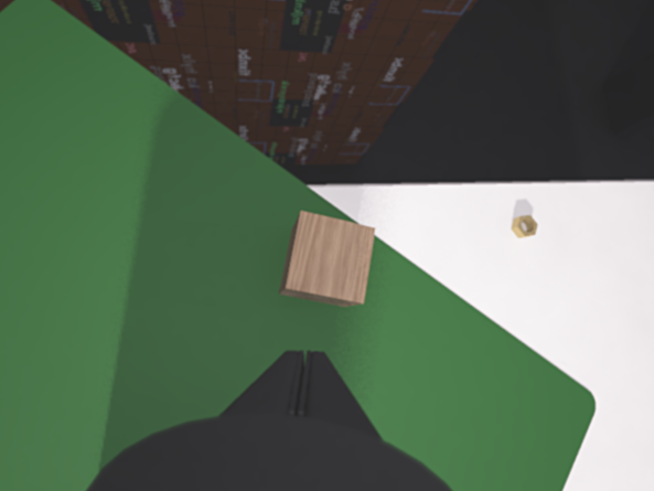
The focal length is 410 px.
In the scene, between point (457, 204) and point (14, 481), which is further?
point (457, 204)

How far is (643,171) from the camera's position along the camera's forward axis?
1.344 metres

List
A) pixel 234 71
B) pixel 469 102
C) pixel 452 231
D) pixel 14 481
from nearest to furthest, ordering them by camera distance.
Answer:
pixel 14 481
pixel 452 231
pixel 234 71
pixel 469 102

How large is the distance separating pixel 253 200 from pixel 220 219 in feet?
0.067

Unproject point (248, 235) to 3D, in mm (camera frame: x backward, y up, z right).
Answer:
(-224, 6, -42)

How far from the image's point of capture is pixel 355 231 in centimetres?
19.7

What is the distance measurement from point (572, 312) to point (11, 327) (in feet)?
1.001

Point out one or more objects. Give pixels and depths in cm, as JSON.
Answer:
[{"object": "block", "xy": [328, 260], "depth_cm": 19.2}, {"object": "nut", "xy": [528, 224], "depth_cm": 25.7}]

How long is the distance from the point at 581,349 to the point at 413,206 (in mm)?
135

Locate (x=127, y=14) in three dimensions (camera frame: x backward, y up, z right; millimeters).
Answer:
(-543, 302, -261)

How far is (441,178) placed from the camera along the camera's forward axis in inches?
46.90

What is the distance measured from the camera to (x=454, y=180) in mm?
1199

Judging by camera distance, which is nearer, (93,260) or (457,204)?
(93,260)

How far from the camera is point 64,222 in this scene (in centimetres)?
20.7

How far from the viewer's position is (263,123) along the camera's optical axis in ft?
2.844

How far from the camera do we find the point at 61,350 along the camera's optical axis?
19.7cm

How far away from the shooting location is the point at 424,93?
4.044 feet

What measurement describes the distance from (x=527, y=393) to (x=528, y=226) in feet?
0.326
